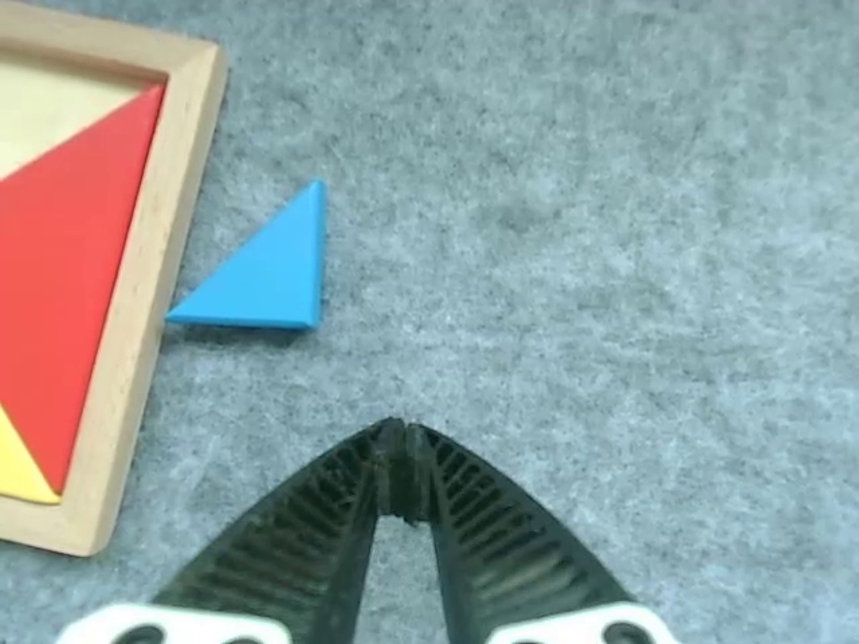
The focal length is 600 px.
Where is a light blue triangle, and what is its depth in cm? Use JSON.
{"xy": [262, 275], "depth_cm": 13.8}
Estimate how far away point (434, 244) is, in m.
0.147
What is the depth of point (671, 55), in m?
0.151
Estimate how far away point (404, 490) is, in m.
0.116
